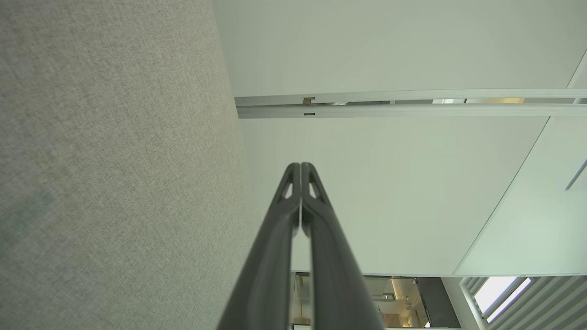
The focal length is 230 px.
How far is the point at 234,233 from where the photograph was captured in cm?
36.2

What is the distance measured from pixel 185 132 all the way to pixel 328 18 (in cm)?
47.8

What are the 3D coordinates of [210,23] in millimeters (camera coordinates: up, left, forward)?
(184, 115, 303)

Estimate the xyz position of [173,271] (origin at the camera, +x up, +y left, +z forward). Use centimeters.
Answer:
(-11.2, 11.9, 21.4)

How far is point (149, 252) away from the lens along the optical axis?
0.18 meters

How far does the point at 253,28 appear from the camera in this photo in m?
0.56

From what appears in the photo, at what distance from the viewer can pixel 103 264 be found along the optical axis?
5.73 inches

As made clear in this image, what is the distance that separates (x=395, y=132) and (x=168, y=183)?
672 mm

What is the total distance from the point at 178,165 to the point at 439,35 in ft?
2.22

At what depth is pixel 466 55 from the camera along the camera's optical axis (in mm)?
585

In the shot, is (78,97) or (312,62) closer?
(78,97)

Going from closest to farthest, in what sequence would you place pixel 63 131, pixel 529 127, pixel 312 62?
pixel 63 131 → pixel 312 62 → pixel 529 127

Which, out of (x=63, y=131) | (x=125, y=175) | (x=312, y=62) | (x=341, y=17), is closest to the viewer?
(x=63, y=131)

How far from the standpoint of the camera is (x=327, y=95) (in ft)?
2.15

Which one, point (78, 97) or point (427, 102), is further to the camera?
point (427, 102)

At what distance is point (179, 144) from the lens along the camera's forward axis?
0.746 ft

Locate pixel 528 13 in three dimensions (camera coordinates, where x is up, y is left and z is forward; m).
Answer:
(0.359, -0.583, 0.518)

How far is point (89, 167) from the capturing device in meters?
0.14

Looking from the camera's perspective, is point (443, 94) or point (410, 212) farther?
point (410, 212)

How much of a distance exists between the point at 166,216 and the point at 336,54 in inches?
21.68

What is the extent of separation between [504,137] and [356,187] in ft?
1.62

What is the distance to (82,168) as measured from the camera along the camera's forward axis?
5.21 inches

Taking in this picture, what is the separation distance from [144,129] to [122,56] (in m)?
0.06
